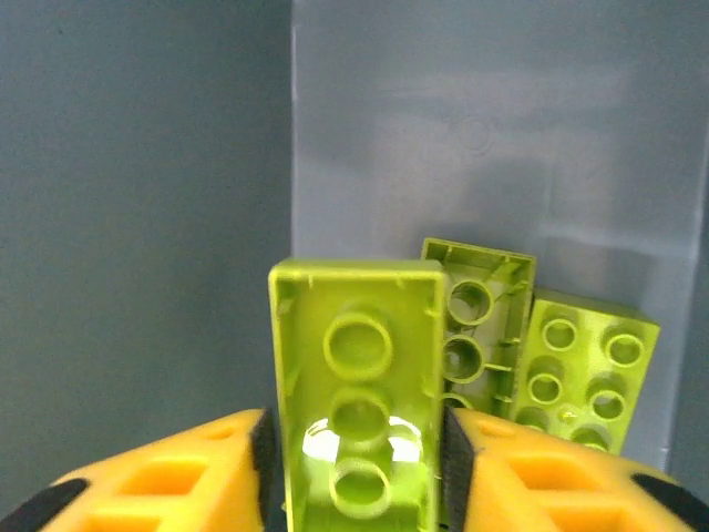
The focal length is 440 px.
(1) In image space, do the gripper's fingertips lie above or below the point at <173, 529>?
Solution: Above.
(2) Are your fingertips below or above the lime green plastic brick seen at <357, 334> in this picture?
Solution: Below.
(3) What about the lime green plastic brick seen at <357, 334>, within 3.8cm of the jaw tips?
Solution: Yes.
